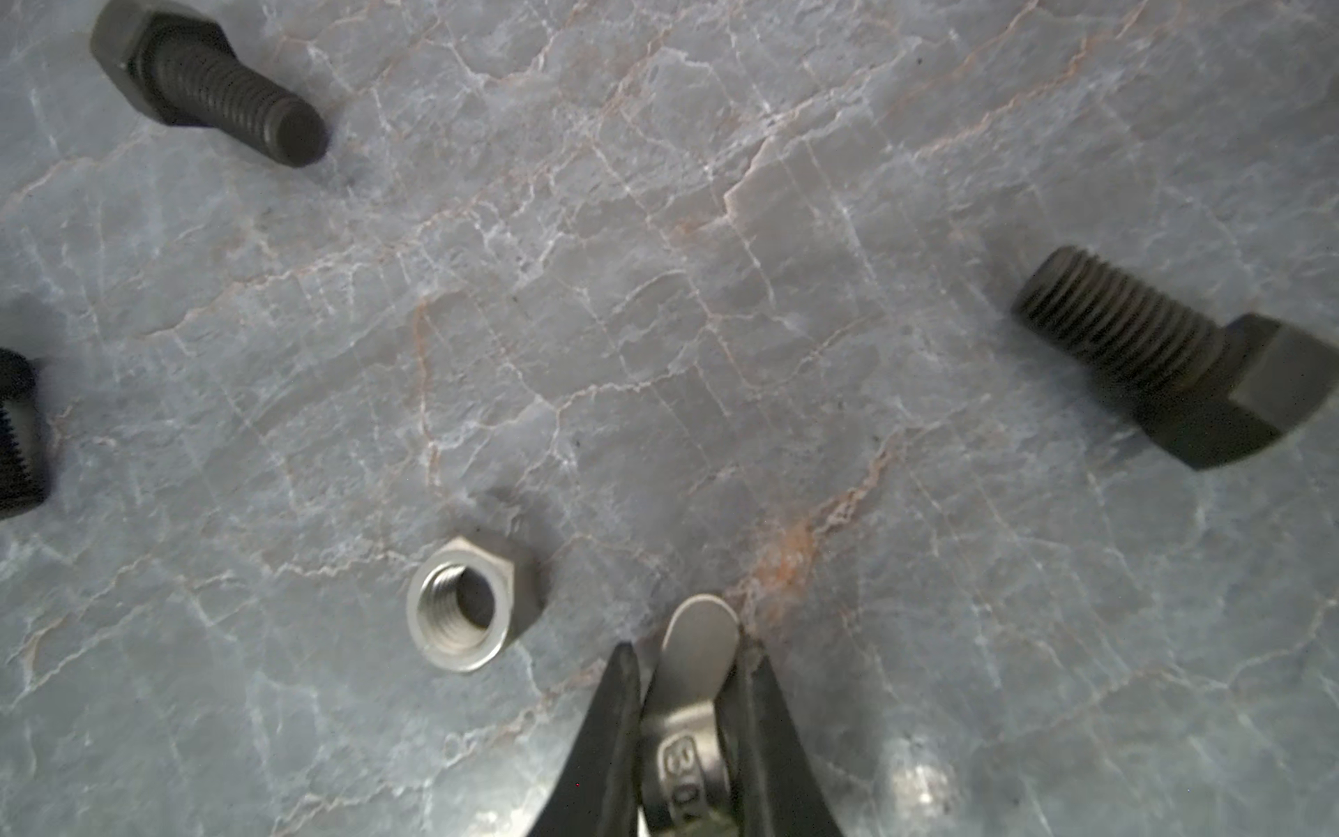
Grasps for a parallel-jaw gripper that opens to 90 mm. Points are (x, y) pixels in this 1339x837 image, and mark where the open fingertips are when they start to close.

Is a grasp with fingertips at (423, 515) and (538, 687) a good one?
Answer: Yes

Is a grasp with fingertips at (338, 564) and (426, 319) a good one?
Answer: No

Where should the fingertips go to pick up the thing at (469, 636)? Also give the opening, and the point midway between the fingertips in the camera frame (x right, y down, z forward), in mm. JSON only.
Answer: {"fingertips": [[442, 491], [531, 696]], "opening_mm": 47, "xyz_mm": [-45, 40, 105]}

